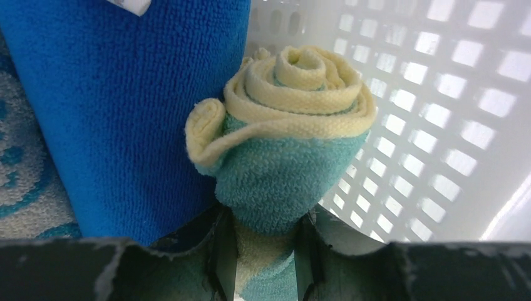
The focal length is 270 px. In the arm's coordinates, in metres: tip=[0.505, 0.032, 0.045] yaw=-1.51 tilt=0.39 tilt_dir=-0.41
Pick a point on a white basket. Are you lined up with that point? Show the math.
White basket: pixel (434, 185)
Spot straight below the gripper: (266, 185)
Gap right in the picture ≈ 0.155 m
Gap up in the picture ≈ -0.054 m
Picture right, in the arm's axes = (cos(yaw), sin(yaw)) = (cos(-1.51), sin(-1.51)) = (0.061, -0.998)
Picture up, in the arm's axes = (-sin(yaw), cos(yaw)) = (0.998, 0.061)
Move = gap right * picture right + gap up * picture up = 0.155 * (0.061, -0.998) + (-0.054) * (0.998, 0.061) = (-0.044, -0.158) m
Goal = tip + move = (0.505, 0.032) + (-0.044, -0.158) = (0.461, -0.126) m
Length of the move = sqrt((-0.044)^2 + (-0.158)^2) = 0.164 m
Lined up (within 0.02 m)? 0.164 >= 0.02, so no
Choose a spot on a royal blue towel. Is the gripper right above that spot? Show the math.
Royal blue towel: pixel (116, 69)
Spot straight below the gripper: (266, 185)
Gap right in the picture ≈ -0.050 m
Gap up in the picture ≈ 0.072 m
Picture right, in the arm's axes = (cos(yaw), sin(yaw)) = (cos(-1.51), sin(-1.51)) = (0.061, -0.998)
Picture up, in the arm's axes = (-sin(yaw), cos(yaw)) = (0.998, 0.061)
Move = gap right * picture right + gap up * picture up = -0.050 * (0.061, -0.998) + 0.072 * (0.998, 0.061) = (0.069, 0.054) m
Goal = tip + move = (0.505, 0.032) + (0.069, 0.054) = (0.574, 0.086) m
Length of the move = sqrt(0.069^2 + 0.054^2) = 0.088 m
Lined up (within 0.02 m)? 0.088 >= 0.02, so no
